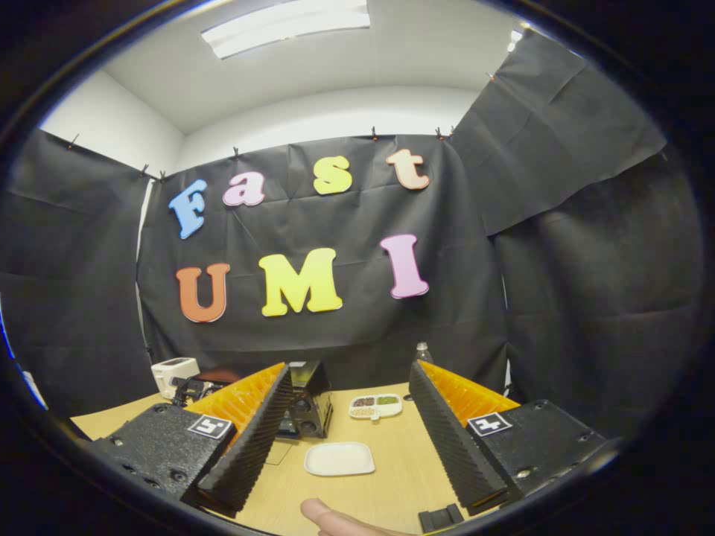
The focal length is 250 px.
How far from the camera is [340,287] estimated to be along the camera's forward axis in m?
1.03

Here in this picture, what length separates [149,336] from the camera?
900 millimetres

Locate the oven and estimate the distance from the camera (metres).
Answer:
(304, 406), 0.432 metres

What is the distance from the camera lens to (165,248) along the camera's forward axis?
1016mm

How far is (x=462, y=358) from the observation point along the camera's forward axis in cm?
90.9

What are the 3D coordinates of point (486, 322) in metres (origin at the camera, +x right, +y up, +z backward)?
(0.586, -0.275, -0.937)

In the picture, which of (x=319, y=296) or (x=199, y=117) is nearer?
(x=319, y=296)

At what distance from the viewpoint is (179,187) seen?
107.8 centimetres

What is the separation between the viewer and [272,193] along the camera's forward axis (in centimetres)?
113.2

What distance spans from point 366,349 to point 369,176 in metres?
0.95

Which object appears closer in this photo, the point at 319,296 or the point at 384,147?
the point at 319,296

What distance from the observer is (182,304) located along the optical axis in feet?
3.17

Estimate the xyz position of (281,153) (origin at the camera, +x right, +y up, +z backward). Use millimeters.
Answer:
(-432, 754, -1179)

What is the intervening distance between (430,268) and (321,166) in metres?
0.82

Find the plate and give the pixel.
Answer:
(339, 458)

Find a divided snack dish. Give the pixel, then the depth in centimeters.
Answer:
(375, 406), 59.6 centimeters

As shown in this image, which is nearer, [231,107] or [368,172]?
[368,172]

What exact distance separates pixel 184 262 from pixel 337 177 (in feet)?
3.15

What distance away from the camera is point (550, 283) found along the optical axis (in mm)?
657

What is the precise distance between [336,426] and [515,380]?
85.5cm
